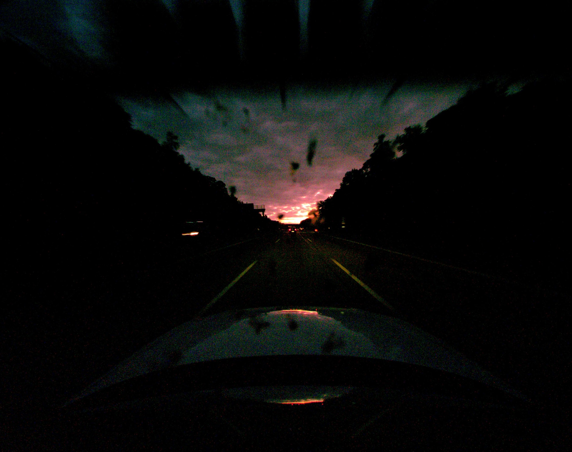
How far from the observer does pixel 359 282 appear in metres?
5.60

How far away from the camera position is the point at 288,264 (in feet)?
27.6

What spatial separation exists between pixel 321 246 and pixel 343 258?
568cm

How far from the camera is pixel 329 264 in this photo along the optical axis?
27.1 ft

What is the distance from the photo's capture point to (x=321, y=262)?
8788mm

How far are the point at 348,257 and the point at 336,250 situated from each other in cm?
264

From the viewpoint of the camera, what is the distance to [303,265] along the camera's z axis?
26.9 ft

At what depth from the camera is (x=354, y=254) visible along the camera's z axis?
1102 centimetres

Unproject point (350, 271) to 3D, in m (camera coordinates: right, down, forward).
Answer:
(1.98, 1.50, 7.00)

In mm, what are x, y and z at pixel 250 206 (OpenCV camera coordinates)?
(-10357, -4778, 56353)

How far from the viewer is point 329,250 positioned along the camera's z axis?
41.4 ft

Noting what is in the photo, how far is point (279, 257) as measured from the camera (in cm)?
1035

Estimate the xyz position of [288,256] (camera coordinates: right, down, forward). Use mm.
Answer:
(-82, 1583, 10886)

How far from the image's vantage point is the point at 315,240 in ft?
70.8
